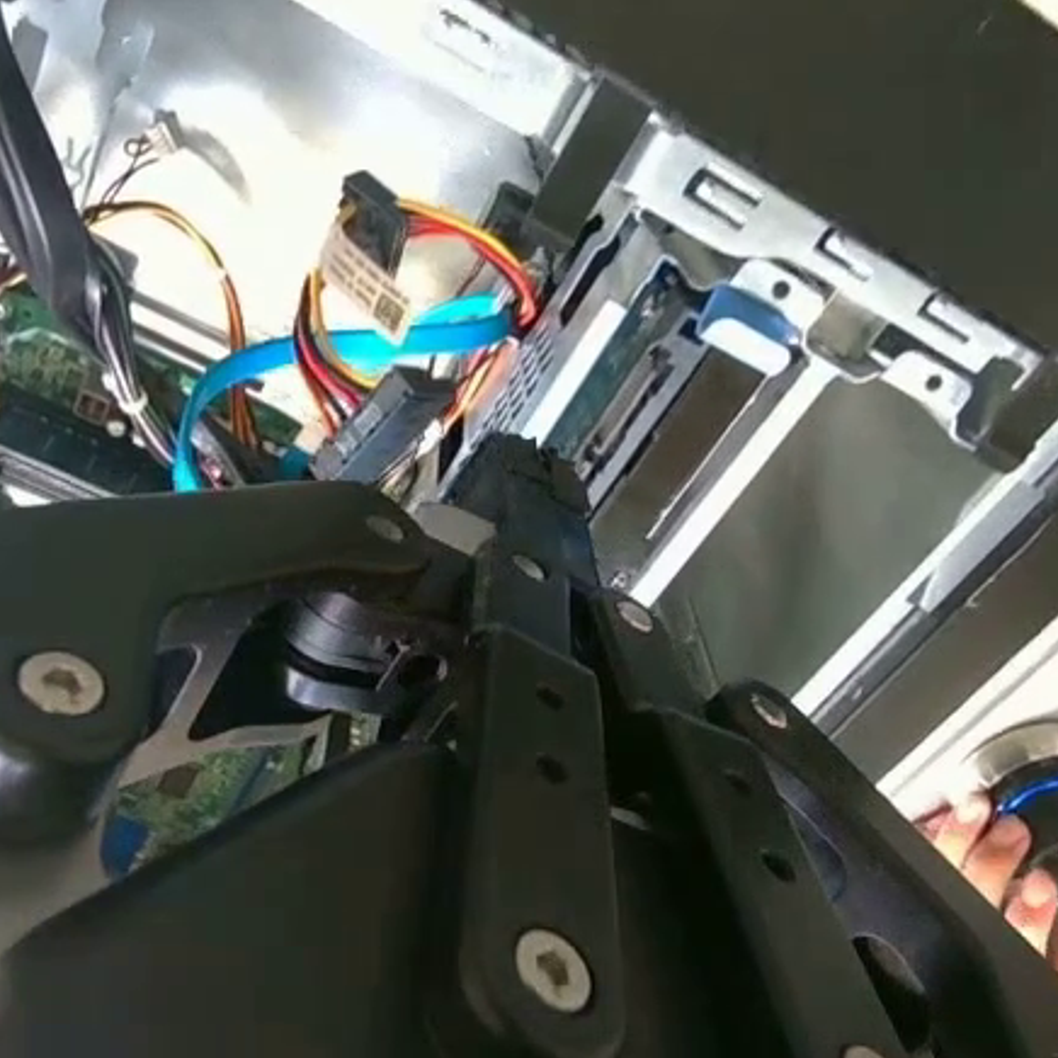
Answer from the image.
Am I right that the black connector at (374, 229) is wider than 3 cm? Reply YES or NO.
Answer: NO
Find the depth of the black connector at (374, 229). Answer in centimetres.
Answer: 18.8 cm
